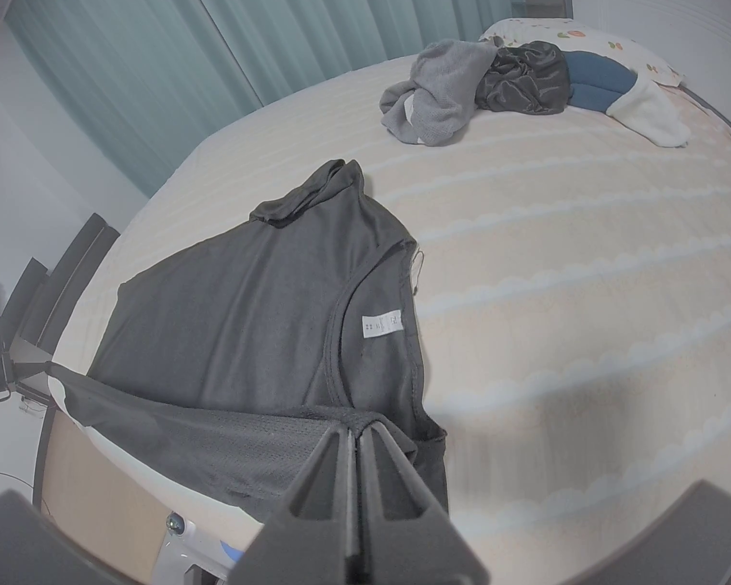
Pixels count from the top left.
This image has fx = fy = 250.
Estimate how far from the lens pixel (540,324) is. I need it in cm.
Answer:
~16.2 cm.
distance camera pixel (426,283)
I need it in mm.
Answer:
~210 mm.
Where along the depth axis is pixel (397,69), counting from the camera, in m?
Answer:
~0.698 m.
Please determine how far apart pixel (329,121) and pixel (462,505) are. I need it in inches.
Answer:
~26.6 in.
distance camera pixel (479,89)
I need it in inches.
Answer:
~12.9 in.
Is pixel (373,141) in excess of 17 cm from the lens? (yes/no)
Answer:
Yes.
